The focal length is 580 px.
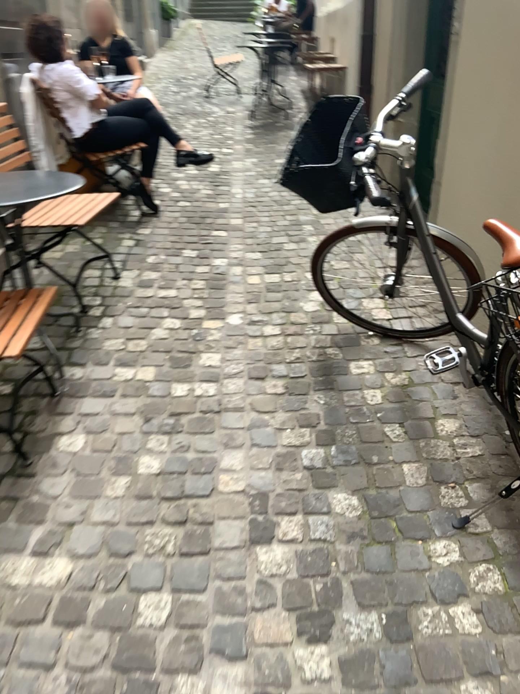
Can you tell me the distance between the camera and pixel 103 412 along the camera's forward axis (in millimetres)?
2236

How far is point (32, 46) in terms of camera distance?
356cm

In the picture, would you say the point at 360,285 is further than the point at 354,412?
Yes

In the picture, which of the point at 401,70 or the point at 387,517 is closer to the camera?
the point at 387,517

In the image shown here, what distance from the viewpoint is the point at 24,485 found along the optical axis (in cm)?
191

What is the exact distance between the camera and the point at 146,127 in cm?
383

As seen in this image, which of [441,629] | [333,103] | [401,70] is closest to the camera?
[441,629]

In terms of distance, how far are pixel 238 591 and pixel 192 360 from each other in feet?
3.75

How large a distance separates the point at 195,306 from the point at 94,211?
26.4 inches

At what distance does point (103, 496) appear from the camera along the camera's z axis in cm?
189

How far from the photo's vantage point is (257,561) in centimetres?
169

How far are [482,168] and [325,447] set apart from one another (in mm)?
1339

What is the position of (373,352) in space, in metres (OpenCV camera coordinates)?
(0.51, 0.06, 2.56)

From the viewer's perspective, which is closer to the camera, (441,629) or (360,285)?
(441,629)

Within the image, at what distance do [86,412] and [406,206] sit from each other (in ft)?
4.61

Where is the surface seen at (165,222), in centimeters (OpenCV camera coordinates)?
(-63, -79, 390)

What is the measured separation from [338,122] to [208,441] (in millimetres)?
1248

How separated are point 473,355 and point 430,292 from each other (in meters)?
0.57

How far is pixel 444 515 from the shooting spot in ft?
5.89

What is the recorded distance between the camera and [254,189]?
447cm

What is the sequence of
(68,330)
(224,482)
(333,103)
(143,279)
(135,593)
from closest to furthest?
(135,593) < (224,482) < (333,103) < (68,330) < (143,279)

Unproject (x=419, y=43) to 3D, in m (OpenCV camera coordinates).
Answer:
(1.01, -1.85, 3.63)

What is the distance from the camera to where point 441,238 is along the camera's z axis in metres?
2.16
